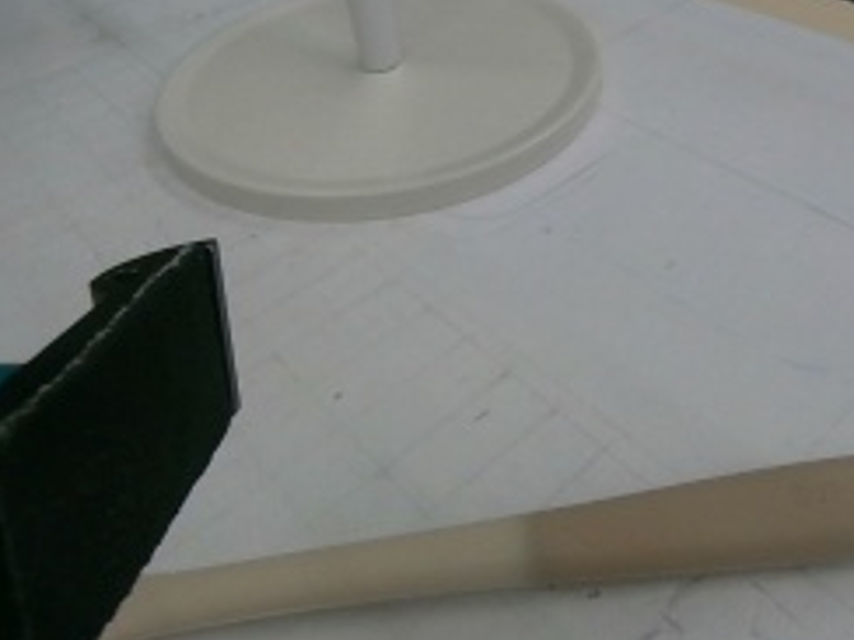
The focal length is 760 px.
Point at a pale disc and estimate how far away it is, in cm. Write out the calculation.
Position in the image: (309, 141)
Edges: (165, 143), (601, 60)
Size in pixels = sqrt((601 - 165)**2 + (143 - 60)**2) = 444 px
Real size ~ 19.7 cm
Distance = focal length * real size / size in pixels = 760 * 19.7 / 444 = 33.7 cm
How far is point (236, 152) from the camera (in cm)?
31.4
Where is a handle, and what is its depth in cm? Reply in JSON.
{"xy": [831, 508], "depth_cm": 17.6}
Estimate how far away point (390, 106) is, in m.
0.335
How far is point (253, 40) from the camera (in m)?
0.393
